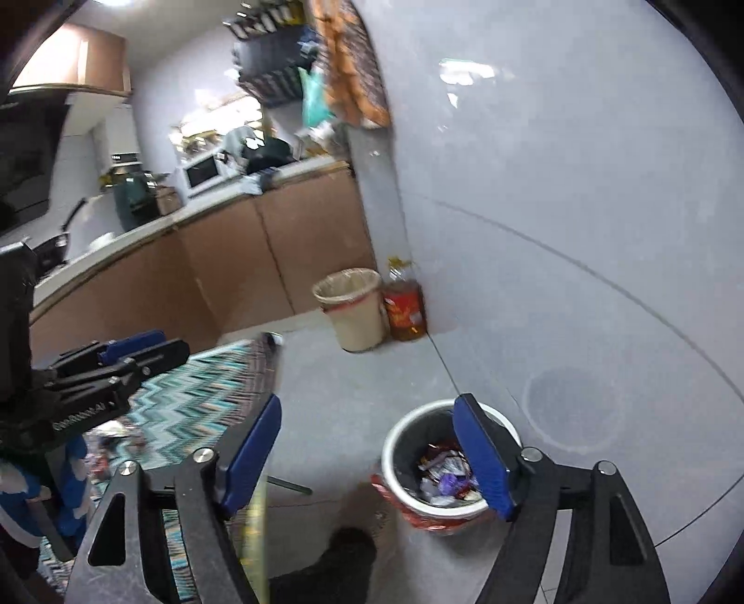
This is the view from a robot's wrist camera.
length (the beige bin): 14.3 inches
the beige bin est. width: 8.6 inches
